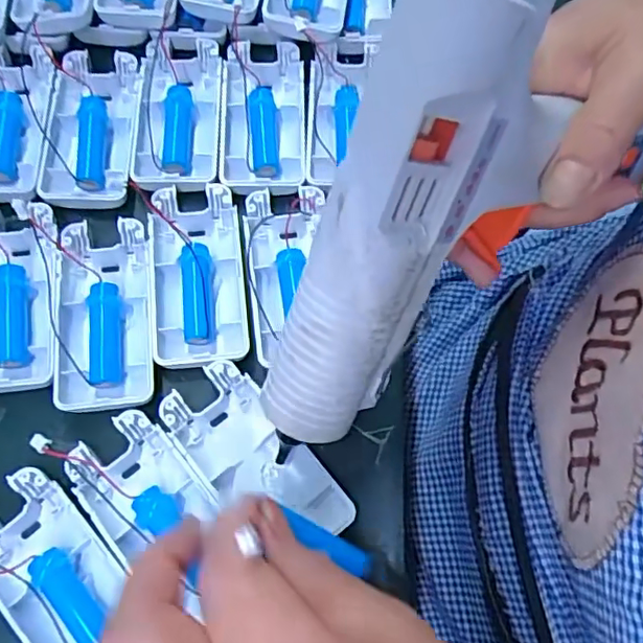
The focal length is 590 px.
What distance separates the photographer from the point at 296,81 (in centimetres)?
33.4

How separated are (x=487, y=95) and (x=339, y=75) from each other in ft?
0.608

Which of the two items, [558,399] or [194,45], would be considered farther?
[194,45]

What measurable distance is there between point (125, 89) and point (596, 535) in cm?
31.4

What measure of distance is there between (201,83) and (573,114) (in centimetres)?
20.9

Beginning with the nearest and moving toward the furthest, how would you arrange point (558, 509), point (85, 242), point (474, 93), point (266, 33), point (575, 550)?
point (474, 93) < point (575, 550) < point (558, 509) < point (85, 242) < point (266, 33)

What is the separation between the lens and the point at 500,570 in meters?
0.313

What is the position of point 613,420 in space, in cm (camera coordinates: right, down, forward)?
(10.9, 3.7, 22.4)

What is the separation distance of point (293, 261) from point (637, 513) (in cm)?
17.7

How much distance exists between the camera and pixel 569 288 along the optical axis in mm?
334

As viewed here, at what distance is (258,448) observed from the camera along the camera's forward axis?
273 mm

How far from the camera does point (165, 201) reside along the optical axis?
11.75 inches

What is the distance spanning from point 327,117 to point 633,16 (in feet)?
0.517

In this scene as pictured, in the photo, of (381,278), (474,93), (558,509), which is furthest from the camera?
(558,509)

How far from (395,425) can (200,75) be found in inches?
8.76

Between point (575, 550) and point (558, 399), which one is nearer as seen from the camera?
point (575, 550)

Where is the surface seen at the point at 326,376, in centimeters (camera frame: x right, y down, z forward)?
(0.2, 2.0, 21.4)

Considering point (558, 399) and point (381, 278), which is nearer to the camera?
point (381, 278)

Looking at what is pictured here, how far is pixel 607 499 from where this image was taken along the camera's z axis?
0.217 meters

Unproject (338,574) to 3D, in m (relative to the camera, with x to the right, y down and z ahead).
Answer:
(0.005, 0.079, 0.185)

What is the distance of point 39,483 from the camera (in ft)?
0.816

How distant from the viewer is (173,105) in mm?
318

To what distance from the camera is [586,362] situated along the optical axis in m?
0.259
